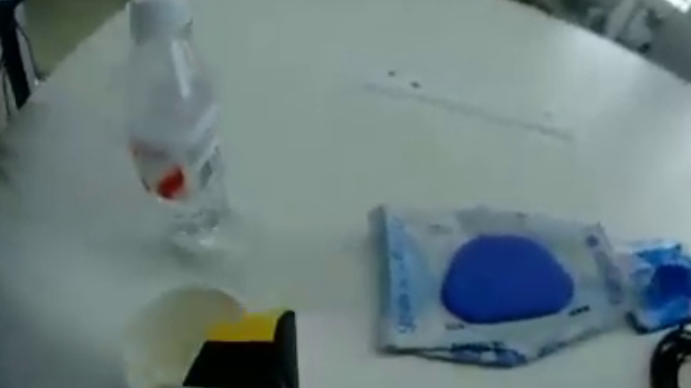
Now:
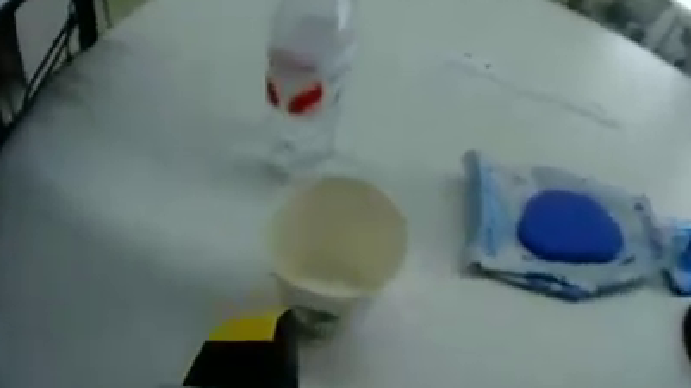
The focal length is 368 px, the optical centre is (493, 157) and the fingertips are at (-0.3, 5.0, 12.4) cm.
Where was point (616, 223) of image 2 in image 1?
[563, 267]
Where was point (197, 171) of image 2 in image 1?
[110, 254]
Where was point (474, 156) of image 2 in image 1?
[382, 212]
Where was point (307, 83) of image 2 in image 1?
[167, 168]
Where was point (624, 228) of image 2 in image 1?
[574, 272]
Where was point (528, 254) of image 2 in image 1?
[454, 320]
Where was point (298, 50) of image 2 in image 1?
[149, 137]
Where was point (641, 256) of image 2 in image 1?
[596, 303]
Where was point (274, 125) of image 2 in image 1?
[160, 205]
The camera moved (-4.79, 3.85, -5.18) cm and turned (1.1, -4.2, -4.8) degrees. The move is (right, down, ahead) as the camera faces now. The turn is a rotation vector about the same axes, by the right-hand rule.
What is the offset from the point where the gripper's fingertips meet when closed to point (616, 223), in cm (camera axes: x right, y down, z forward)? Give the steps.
In image 1: (563, 267)
Lens distortion: small
Corrected for the turn = (563, 267) rotated by (-1.1, 4.2, 4.8) degrees = (582, 283)
Parallax in y = 283 − 223 = 60 px
Pixels from centre = 283 − 157 = 126 px
Depth = (focal length × move down − pixels from centre × move ahead) ÷ parallax = (368 × 3.85 − 126 × (-5.18)) ÷ 60 = (1416.8 − (-652.68)) ÷ 60 = 2069.48 ÷ 60 = 34.5 cm
Right of the camera ≈ 12.1 cm
Down from the camera ≈ 6.5 cm
From the fingertips = (right, down, depth) − fingertips = (12.1, 6.5, 34.5) − (-0.3, 5.0, 12.4) = (12.4, 1.5, 22.1) cm
Would closing now pinch that exact spot? no
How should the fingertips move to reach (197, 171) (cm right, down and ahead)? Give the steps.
In image 1: (110, 254)
Lens distortion: too large to triangulate
Estimated depth ≈ 20.9 cm
Right of the camera ≈ -22.4 cm
Down from the camera ≈ 1.0 cm
From the fingertips = (right, down, depth) − fingertips = (-22.4, 1.0, 20.9) − (-0.3, 5.0, 12.4) = (-22.1, -4.0, 8.5) cm
Would closing now pinch that exact spot? no
